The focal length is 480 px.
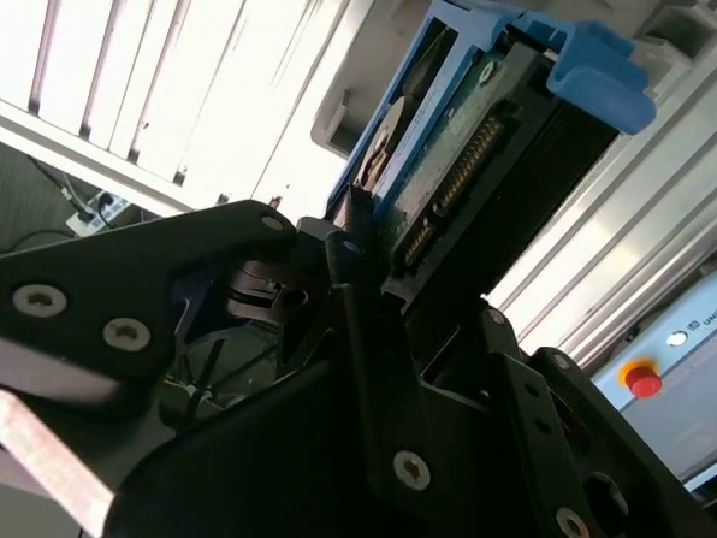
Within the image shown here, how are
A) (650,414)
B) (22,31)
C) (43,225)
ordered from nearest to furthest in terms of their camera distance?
(22,31) < (650,414) < (43,225)

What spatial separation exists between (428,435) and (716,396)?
549mm

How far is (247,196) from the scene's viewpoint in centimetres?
41.5

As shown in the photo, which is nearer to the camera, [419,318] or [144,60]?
[419,318]

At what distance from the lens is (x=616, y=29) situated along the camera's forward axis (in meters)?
0.33

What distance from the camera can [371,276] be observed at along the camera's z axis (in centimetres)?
11.3

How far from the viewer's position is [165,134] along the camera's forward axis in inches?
15.26

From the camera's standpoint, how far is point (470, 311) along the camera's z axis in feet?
0.40

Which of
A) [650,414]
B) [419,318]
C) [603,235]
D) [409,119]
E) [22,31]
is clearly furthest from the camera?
[650,414]

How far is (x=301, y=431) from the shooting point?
71 mm

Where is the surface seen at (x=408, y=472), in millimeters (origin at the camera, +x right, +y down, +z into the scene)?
(7, 28, 64)

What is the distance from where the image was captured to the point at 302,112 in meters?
0.38

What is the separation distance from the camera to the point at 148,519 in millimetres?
52

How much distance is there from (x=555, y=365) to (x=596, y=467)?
26mm

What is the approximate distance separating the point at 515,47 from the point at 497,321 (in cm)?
6.6

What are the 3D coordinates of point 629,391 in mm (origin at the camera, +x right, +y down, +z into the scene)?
(271, 123, 469)

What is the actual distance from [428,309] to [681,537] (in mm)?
66

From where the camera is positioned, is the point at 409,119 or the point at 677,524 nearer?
the point at 677,524

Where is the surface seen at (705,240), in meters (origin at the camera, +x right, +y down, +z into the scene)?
(0.314, -0.026, 0.422)

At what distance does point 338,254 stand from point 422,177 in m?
0.04

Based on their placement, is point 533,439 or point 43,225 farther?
point 43,225

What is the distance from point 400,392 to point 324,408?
0.01 m

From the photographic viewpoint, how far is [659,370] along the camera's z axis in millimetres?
454
